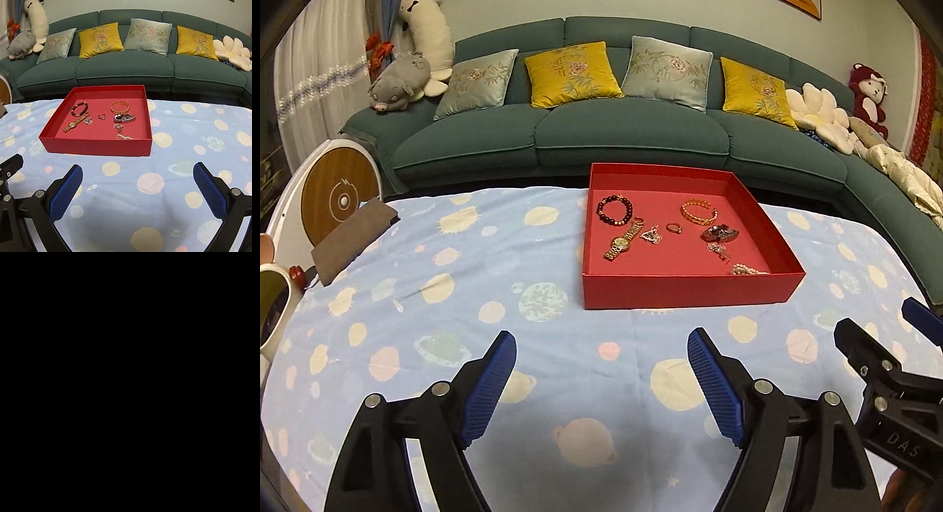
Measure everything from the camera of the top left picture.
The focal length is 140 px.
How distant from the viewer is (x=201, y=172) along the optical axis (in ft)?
0.289

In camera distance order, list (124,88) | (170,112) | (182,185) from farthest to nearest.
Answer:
(124,88), (170,112), (182,185)

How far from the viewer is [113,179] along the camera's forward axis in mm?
232

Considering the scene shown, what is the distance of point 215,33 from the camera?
42.06 inches

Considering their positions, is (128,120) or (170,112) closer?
(128,120)

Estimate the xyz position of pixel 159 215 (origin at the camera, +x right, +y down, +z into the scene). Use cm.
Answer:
(4.9, 14.2, 17.5)

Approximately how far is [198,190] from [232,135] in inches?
8.38

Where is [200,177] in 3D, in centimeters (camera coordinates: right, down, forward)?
(5.8, 4.1, 9.1)

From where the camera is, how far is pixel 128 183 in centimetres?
22.6

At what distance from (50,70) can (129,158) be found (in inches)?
41.96

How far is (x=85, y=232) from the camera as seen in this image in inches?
6.12

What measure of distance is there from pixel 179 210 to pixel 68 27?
72.59 inches

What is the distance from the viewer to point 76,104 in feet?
1.395

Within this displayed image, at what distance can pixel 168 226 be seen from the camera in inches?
6.27

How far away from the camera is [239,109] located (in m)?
0.391

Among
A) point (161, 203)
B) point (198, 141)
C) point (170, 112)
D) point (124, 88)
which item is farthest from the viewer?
point (124, 88)

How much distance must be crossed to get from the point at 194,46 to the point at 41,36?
181.9cm

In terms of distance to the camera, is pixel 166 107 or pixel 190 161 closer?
pixel 190 161

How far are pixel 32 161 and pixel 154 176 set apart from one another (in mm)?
278

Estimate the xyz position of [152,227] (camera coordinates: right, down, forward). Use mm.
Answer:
(37, 154, 161)

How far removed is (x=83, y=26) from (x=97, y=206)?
1683 millimetres

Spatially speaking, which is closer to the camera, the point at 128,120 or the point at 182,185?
the point at 182,185

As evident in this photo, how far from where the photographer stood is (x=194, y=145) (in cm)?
28.1
